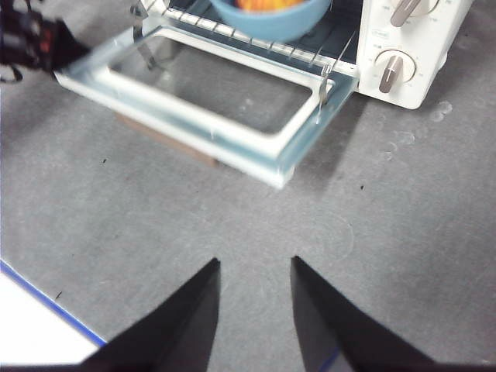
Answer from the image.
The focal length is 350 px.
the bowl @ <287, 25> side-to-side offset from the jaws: Right by 26 millimeters.
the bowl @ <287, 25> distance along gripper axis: 210 millimeters.
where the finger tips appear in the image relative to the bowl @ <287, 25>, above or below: Below.
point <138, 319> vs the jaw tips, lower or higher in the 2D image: Lower.
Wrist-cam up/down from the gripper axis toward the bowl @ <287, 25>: Up.
